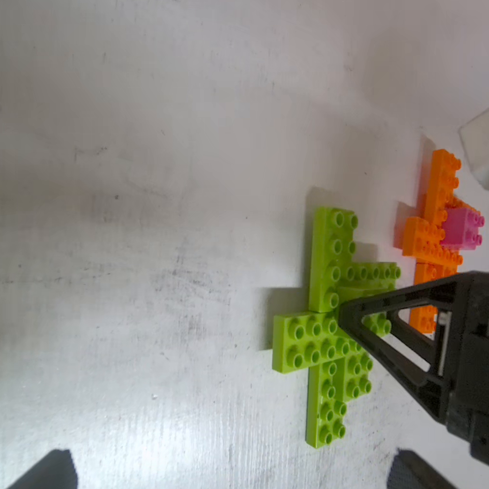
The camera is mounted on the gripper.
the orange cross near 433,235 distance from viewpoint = 28.6 cm
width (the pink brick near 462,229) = 3.4 cm
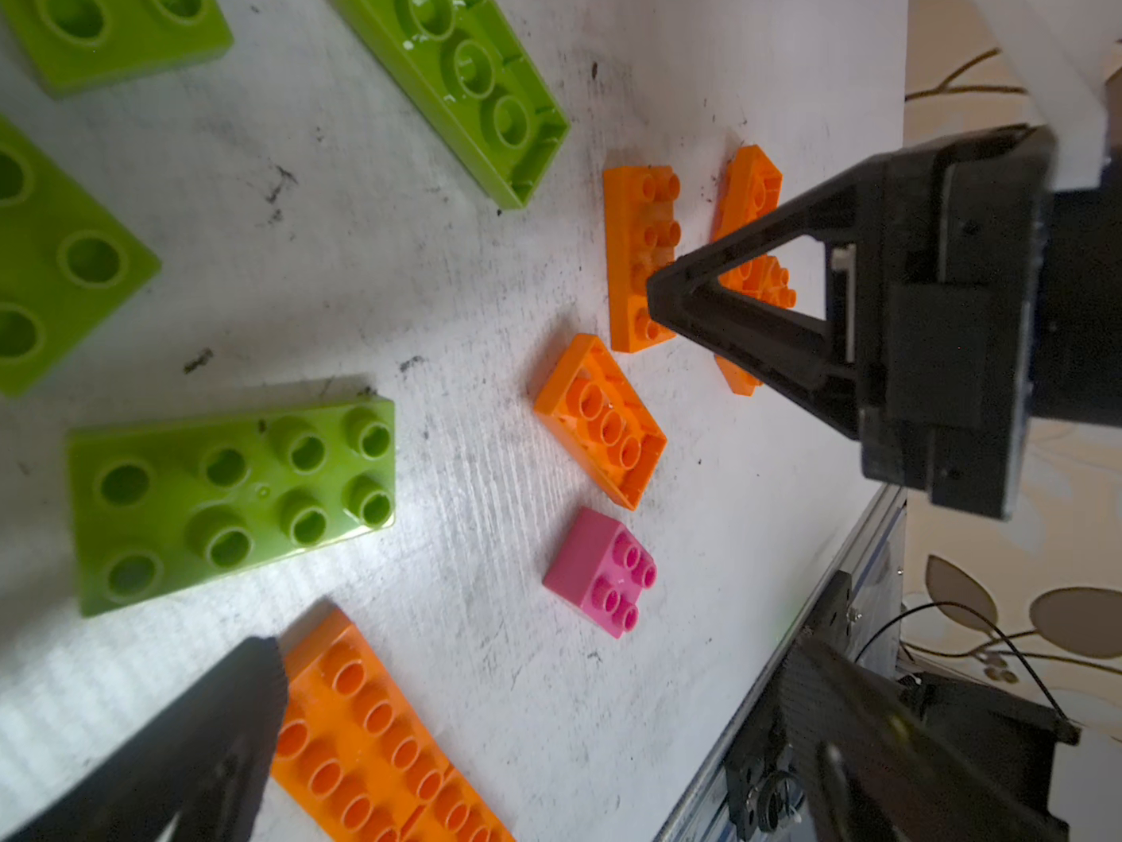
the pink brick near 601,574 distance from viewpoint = 18.6 cm
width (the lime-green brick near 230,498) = 3.0 cm
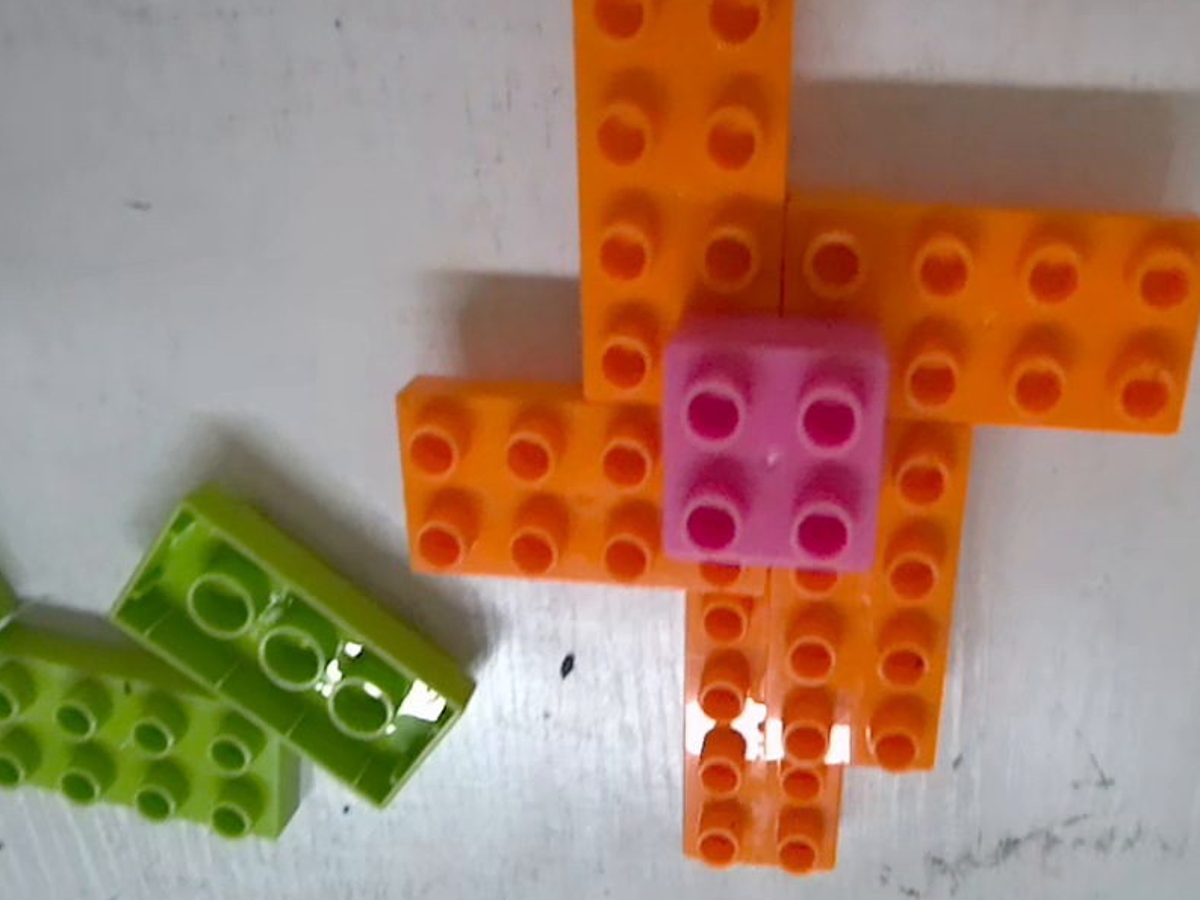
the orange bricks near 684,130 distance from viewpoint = 14.8 cm
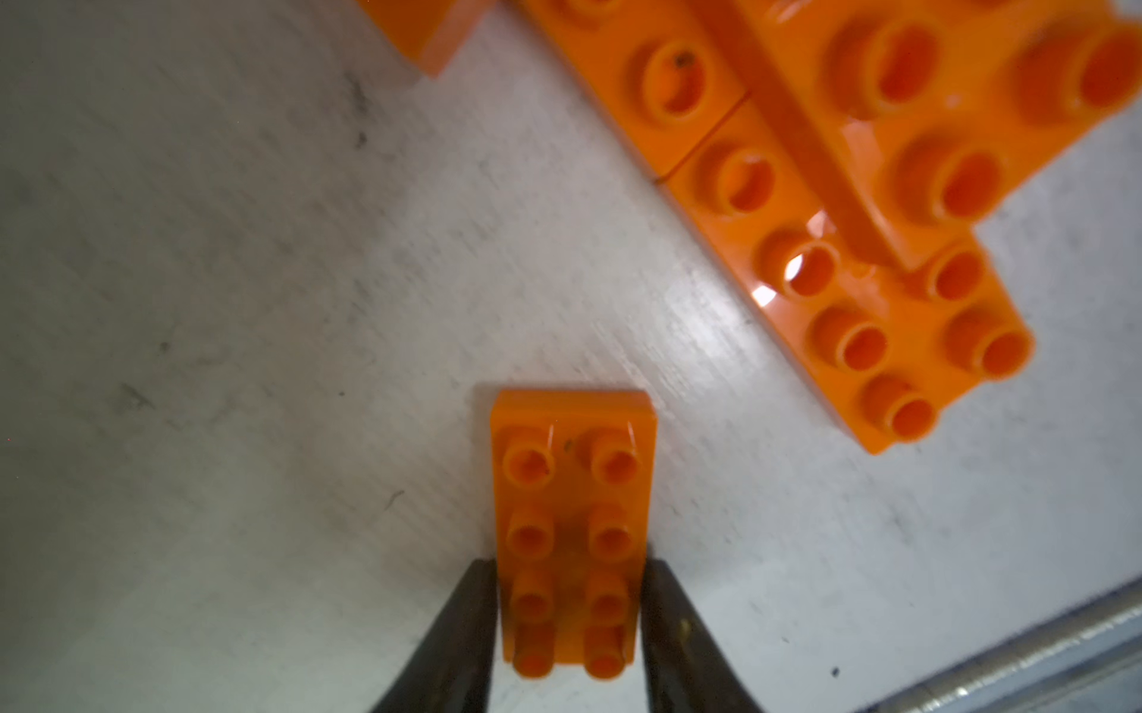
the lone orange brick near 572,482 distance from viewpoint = 7.8 cm
